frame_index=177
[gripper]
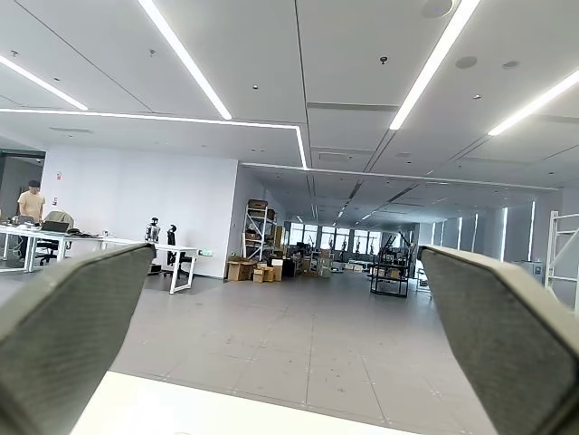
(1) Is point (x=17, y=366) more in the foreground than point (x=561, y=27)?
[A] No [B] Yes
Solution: B
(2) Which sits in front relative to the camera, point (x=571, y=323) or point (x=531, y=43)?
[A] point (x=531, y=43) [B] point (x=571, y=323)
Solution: B
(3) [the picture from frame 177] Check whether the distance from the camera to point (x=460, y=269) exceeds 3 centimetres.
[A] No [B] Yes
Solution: B
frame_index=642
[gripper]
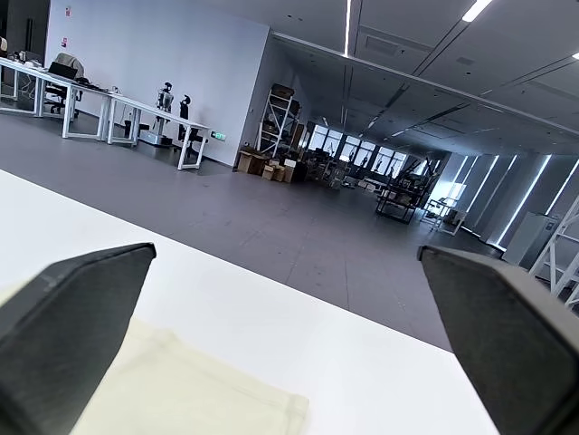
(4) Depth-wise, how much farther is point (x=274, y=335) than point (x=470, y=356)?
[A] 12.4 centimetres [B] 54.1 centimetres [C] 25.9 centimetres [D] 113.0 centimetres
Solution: C
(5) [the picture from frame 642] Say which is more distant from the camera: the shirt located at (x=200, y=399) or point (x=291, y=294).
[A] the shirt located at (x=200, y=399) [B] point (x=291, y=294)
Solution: B
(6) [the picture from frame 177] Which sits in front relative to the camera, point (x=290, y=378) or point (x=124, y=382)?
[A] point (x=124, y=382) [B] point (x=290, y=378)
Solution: A
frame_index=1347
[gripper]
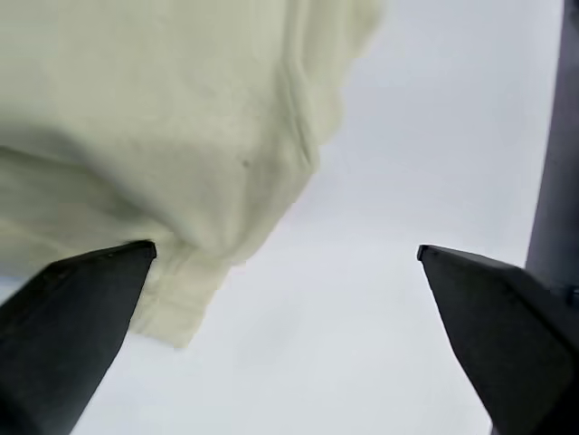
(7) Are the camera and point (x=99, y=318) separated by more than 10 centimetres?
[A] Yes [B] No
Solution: B
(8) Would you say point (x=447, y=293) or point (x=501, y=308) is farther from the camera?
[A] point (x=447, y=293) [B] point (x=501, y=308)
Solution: A
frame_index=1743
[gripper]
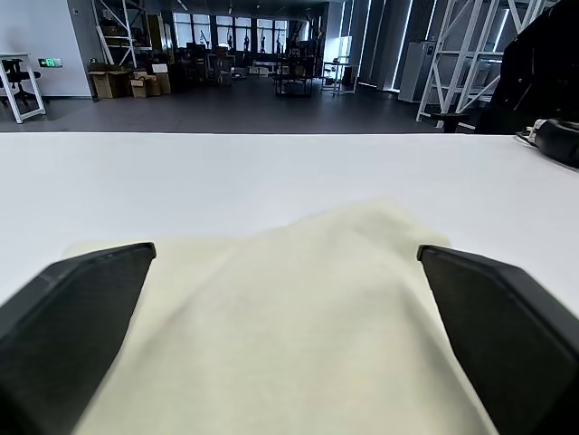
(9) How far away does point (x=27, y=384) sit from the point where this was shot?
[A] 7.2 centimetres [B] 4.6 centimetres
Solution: B
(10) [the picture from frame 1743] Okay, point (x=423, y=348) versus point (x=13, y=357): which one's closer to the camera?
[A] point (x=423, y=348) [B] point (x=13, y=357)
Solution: B
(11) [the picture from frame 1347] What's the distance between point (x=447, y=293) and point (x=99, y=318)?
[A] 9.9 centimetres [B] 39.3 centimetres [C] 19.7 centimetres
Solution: A
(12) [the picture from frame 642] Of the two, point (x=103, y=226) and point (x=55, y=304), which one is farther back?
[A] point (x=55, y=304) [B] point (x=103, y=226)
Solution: B
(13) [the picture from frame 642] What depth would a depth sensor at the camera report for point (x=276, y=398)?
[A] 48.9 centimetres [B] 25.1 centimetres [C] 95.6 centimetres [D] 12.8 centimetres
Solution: B
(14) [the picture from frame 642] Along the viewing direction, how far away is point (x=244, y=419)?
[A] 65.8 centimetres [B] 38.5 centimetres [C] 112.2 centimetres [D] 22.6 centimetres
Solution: D
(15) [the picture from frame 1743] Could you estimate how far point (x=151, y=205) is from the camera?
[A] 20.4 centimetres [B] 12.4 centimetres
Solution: A
